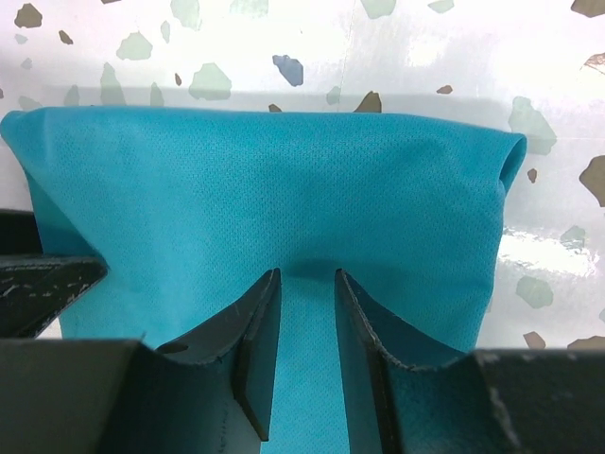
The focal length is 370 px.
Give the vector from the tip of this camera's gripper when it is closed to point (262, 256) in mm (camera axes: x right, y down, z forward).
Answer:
(-18, -8, 6)

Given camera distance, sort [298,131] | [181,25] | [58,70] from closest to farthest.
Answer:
[298,131] < [181,25] < [58,70]

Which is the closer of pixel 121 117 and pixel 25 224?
pixel 121 117

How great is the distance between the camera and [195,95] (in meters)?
0.169

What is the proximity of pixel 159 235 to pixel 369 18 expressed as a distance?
4.91 inches

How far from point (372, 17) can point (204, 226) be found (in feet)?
0.343

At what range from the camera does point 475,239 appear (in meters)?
0.131

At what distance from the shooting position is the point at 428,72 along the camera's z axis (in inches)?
5.33

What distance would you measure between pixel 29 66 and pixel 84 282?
4.69 inches

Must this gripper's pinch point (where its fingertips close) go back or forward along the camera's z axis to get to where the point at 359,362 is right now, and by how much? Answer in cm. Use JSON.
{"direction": "back", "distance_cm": 7.4}

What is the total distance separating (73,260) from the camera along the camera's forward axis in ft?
0.572

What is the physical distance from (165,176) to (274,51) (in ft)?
0.224

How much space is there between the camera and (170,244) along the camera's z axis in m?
0.168

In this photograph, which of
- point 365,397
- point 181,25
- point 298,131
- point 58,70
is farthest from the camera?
point 58,70

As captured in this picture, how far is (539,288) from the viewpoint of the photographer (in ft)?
0.490

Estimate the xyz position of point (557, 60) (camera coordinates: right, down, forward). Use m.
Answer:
(0.082, -0.057, 0.122)

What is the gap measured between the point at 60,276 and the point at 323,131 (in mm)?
139

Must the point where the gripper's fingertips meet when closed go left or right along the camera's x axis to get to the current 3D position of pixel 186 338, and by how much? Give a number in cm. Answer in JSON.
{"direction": "left", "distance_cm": 2.5}

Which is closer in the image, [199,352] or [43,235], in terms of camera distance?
[199,352]

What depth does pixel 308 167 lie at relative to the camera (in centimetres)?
13.7

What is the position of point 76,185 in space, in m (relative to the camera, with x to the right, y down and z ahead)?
(-0.107, -0.022, 0.169)

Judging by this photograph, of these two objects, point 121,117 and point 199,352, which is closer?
point 199,352

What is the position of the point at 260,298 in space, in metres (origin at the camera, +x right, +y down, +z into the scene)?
(-0.014, 0.019, 0.108)

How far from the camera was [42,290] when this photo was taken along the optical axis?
0.547 ft

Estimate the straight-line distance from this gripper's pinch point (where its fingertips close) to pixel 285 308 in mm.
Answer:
21

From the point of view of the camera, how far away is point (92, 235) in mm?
179

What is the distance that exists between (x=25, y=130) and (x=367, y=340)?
18.1 centimetres
